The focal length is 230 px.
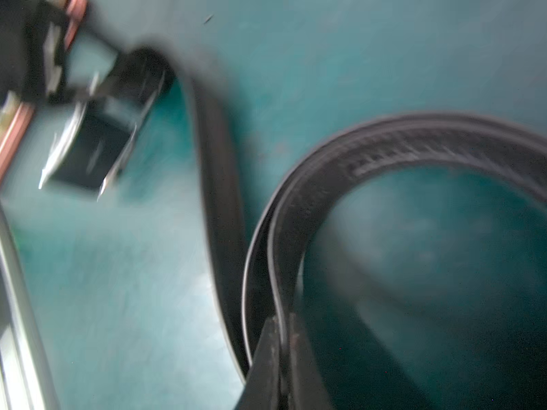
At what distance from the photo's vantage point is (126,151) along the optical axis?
0.656 ft

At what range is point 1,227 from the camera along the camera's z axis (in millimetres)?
290

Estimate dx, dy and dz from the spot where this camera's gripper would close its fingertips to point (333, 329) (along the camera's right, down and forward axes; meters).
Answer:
(0.027, 0.007, 0.015)

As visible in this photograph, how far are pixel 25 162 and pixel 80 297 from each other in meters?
0.22

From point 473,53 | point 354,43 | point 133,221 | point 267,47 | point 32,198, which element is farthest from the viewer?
point 32,198

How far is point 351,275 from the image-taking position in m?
0.11

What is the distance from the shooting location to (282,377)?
0.250 feet

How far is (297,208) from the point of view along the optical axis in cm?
11.3

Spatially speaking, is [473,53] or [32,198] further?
[32,198]

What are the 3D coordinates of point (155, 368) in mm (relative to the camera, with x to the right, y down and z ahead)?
(-79, 102, 156)

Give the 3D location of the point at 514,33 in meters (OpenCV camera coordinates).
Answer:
(0.114, -0.076, 0.106)

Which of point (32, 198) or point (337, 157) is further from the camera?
point (32, 198)

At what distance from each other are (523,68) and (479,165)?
0.05m

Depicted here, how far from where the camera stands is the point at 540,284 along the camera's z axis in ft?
0.29

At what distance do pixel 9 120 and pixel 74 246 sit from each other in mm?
239

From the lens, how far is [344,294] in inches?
4.42

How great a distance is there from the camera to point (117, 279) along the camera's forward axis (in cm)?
18.8

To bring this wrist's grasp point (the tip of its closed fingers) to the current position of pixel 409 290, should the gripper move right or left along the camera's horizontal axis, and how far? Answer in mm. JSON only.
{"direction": "right", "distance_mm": 60}

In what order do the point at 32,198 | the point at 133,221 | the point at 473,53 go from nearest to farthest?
the point at 473,53 → the point at 133,221 → the point at 32,198

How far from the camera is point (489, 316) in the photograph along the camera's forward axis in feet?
0.30

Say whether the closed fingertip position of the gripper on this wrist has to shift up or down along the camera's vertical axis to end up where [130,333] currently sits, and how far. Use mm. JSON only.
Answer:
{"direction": "down", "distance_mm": 39}

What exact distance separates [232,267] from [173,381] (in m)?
0.09

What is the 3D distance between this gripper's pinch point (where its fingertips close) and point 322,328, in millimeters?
29

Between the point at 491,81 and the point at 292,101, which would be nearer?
the point at 491,81

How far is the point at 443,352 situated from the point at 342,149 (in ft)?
0.30

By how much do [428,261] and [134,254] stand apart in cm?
19.8

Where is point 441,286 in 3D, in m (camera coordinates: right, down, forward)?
(0.073, 0.033, 0.100)
